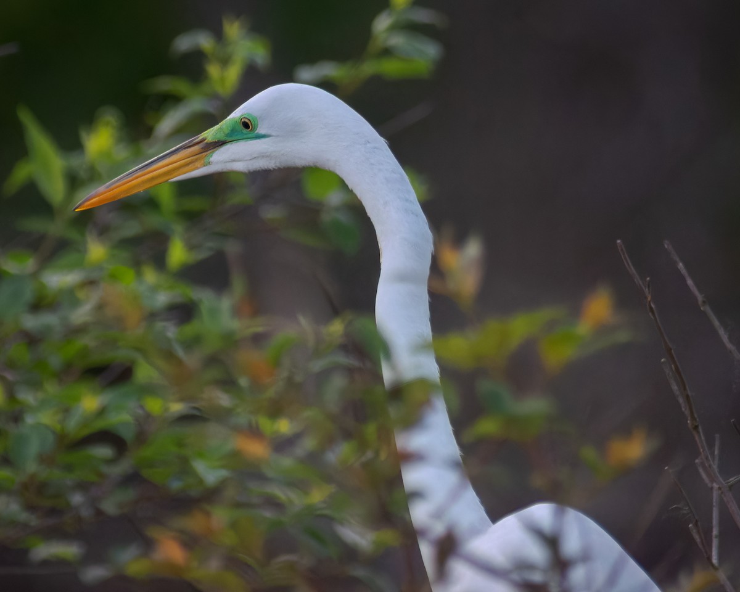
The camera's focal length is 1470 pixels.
The width of the yellow-green leaf at pixel 44,158 is 1 inch.
The yellow-green leaf at pixel 44,158 is at a depth of 47 inches.
Lengthwise, the bare twig at pixel 715,509 comes in at around 3 inches.
Measured along its longest side, the yellow-green leaf at pixel 44,158 is about 3 inches.
